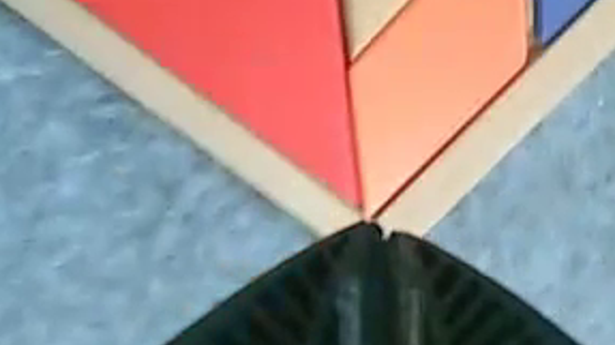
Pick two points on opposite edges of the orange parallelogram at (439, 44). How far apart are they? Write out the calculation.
Real size ≈ 2.5 cm
Endpoints: (403, 10), (494, 95)
Size in the image = sqrt((494 - 403)^2 + (95 - 10)^2) = 125 px
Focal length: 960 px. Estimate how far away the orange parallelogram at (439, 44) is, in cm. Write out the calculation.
Distance from the camera = focal length * real size / size in the image = 960 * 2.5 / 125 = 19.2 cm
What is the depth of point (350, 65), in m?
0.190
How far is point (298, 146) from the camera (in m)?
0.195
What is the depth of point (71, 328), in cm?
22.2
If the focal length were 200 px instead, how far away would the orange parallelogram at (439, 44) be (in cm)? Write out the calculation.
Distance from the camera = focal length * real size / size in the image = 200 * 2.5 / 125 = 4.0 cm
